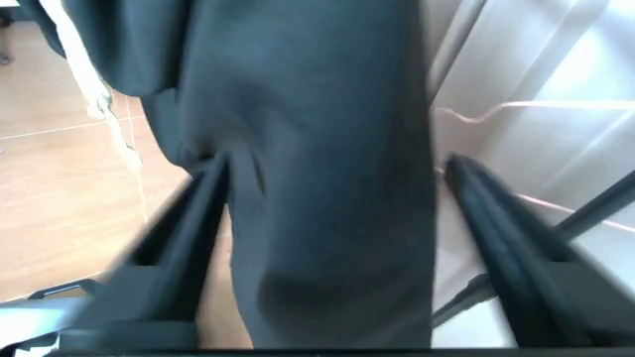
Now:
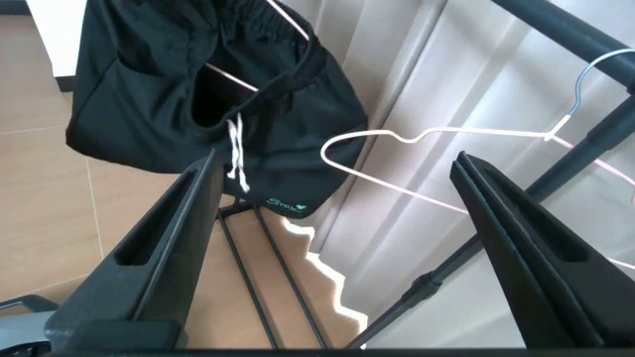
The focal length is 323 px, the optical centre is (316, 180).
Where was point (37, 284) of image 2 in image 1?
[94, 268]
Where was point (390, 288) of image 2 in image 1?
[436, 283]
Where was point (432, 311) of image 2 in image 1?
[484, 311]
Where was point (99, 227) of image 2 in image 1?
[147, 216]
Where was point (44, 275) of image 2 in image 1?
[99, 260]
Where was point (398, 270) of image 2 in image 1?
[446, 265]
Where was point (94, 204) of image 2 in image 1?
[142, 195]
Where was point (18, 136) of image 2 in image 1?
[75, 131]
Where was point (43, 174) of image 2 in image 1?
[97, 166]
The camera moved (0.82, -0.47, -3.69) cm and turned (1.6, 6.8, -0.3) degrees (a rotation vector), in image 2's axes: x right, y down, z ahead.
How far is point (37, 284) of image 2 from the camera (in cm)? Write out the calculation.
Same point in image 1: (94, 268)
Lens distortion: small
Without the rotation = (94, 268) rotated by (-1.6, -6.8, 0.3) degrees = (29, 286)
Disparity in x = 29 - 37 = -8 px, too small to triangulate
Depth by eye ≈ 105.7 cm
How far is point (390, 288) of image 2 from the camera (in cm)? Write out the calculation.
Same point in image 1: (436, 283)
Lens distortion: small
Without the rotation = (436, 283) rotated by (-1.6, -6.8, 0.3) degrees = (394, 290)
Disparity in x = 394 - 390 = 4 px, too small to triangulate
Depth by eye ≈ 109.8 cm
